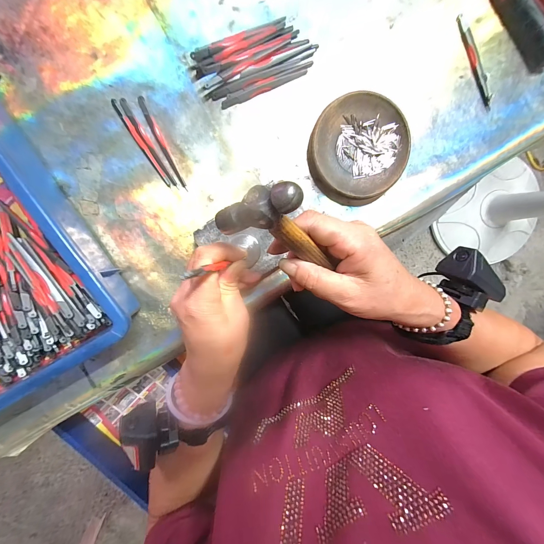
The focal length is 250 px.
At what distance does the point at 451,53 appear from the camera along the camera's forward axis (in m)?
0.291

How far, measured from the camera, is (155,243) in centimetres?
30.3

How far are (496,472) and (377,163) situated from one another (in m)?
0.291

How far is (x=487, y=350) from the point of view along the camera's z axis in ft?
0.815

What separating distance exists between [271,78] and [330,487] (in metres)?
0.397

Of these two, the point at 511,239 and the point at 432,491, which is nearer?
the point at 432,491

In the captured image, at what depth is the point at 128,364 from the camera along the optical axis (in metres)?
0.321

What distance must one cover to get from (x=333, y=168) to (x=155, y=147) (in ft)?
0.680

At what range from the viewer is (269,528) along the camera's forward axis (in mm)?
185

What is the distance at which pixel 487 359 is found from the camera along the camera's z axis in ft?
0.826

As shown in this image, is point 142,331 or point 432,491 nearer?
point 432,491

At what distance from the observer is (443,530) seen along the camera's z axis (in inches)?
5.89

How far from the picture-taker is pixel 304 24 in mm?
278

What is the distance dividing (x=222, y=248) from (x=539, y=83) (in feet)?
1.413

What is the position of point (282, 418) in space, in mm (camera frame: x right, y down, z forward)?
(11, 150, 257)

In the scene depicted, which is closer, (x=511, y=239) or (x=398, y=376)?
(x=398, y=376)

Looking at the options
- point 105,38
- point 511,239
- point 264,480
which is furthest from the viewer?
point 511,239

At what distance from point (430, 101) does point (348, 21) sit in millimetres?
130

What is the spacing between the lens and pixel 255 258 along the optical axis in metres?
0.255

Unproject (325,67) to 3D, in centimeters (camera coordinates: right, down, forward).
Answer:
(6.1, -23.4, 28.8)

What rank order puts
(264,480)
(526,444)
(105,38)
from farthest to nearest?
1. (105,38)
2. (264,480)
3. (526,444)

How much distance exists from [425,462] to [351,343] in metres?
0.140

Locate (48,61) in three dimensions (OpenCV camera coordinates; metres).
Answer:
(-0.240, -0.226, 0.271)
